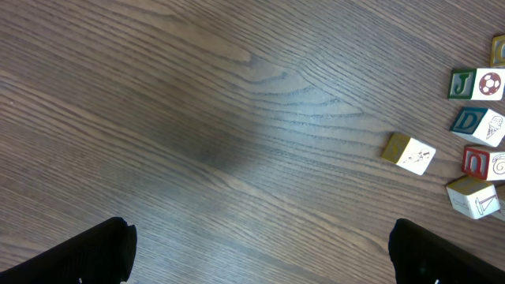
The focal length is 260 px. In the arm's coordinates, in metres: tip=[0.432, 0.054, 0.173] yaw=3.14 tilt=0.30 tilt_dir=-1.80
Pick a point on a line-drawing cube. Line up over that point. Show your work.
Line-drawing cube: pixel (479, 121)
Going straight down, the gripper lands at: (241, 146)
Gap right in the picture ≈ 0.235 m
Gap up in the picture ≈ 0.029 m
Picture right, in the arm's axes = (cos(yaw), sin(yaw)) = (cos(3.14), sin(3.14)) = (-1.000, 0.002)
Picture up, in the arm's axes = (-sin(yaw), cos(yaw)) = (-0.002, -1.000)
Move = gap right * picture right + gap up * picture up = 0.235 * (-1.000, 0.002) + 0.029 * (-0.002, -1.000) = (-0.235, -0.029) m
Goal = tip + move = (0.432, 0.054) + (-0.235, -0.029) = (0.197, 0.025) m
Length of the move = sqrt((-0.235)^2 + (-0.029)^2) = 0.237 m
Lined up before the move (within 0.02 m)? 0.237 >= 0.02, so no
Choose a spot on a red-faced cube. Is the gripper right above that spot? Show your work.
Red-faced cube: pixel (483, 166)
Going straight down, the gripper lands at: (241, 146)
Gap right in the picture ≈ 0.252 m
Gap up in the picture ≈ -0.018 m
Picture right, in the arm's axes = (cos(yaw), sin(yaw)) = (cos(3.14), sin(3.14)) = (-1.000, 0.002)
Picture up, in the arm's axes = (-sin(yaw), cos(yaw)) = (-0.002, -1.000)
Move = gap right * picture right + gap up * picture up = 0.252 * (-1.000, 0.002) + (-0.018) * (-0.002, -1.000) = (-0.252, 0.019) m
Goal = tip + move = (0.432, 0.054) + (-0.252, 0.019) = (0.180, 0.073) m
Length of the move = sqrt((-0.252)^2 + 0.019^2) = 0.253 m
Lined up (within 0.02 m)? 0.253 >= 0.02, so no
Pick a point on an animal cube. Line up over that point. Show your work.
Animal cube: pixel (407, 152)
Going straight down, the gripper lands at: (241, 146)
Gap right in the picture ≈ 0.163 m
Gap up in the picture ≈ -0.001 m
Picture right, in the arm's axes = (cos(yaw), sin(yaw)) = (cos(3.14), sin(3.14)) = (-1.000, 0.002)
Picture up, in the arm's axes = (-sin(yaw), cos(yaw)) = (-0.002, -1.000)
Move = gap right * picture right + gap up * picture up = 0.163 * (-1.000, 0.002) + (-0.001) * (-0.002, -1.000) = (-0.163, 0.001) m
Goal = tip + move = (0.432, 0.054) + (-0.163, 0.001) = (0.269, 0.055) m
Length of the move = sqrt((-0.163)^2 + 0.001^2) = 0.163 m
Lined up before the move (within 0.02 m)? 0.163 >= 0.02, so no
